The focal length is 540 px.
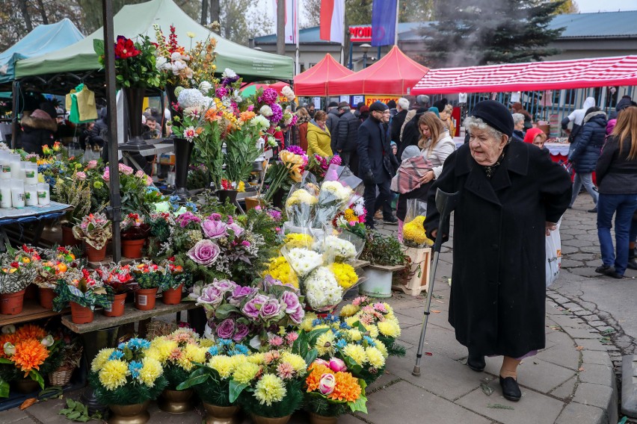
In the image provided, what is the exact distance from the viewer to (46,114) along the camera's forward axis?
9758mm

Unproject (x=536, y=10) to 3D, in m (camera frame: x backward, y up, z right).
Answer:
(-21.91, 8.18, 8.85)

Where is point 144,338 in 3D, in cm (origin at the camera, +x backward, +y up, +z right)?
(-366, -86, -118)

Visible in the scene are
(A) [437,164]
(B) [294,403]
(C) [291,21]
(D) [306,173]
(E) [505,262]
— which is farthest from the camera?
(C) [291,21]

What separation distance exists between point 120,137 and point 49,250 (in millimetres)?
4827

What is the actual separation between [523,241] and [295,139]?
7963 millimetres

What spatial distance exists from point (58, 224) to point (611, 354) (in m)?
4.45

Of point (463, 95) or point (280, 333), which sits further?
point (463, 95)

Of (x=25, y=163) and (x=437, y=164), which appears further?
(x=437, y=164)

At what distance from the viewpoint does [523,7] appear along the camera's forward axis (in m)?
22.2

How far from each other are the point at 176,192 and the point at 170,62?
117cm

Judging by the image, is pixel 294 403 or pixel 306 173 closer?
pixel 294 403

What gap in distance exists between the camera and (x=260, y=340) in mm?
3219

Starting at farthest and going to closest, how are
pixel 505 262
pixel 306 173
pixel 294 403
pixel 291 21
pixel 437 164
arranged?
pixel 291 21, pixel 437 164, pixel 306 173, pixel 505 262, pixel 294 403

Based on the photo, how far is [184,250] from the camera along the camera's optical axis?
11.9ft

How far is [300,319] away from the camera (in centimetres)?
326

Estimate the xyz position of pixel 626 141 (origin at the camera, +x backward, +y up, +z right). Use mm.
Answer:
(-5973, 782, 3406)

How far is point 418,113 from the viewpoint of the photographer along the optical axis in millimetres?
9430

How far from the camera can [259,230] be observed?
3961 mm

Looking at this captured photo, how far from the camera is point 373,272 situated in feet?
17.4

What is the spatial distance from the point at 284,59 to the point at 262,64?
694mm

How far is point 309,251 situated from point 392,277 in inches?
89.4

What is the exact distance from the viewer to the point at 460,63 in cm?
2302
